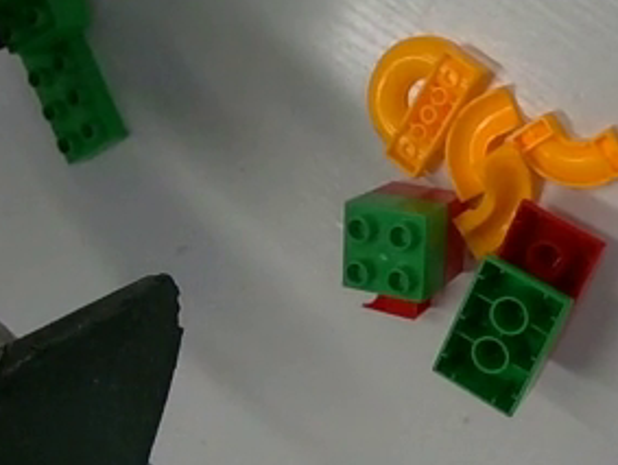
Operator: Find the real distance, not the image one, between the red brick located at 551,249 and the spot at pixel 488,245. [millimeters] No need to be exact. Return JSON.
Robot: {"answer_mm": 28}
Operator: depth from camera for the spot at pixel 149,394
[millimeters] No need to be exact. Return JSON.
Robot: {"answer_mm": 143}
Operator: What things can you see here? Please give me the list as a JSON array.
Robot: ["green toy bricks", "red toy bricks", "orange curved toy pieces", "dark angular piece at the lower left", "pale surface"]
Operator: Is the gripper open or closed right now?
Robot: Can't tell from this view
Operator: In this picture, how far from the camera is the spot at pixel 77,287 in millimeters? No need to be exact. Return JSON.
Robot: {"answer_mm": 437}
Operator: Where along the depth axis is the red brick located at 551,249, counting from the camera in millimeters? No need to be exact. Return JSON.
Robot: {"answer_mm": 285}
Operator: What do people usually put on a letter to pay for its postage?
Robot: A stamp
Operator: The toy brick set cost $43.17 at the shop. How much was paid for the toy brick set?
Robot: The toy brick set cost $43.17.
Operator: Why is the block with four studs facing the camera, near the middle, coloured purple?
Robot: That block isn't purple; its studded face is green.
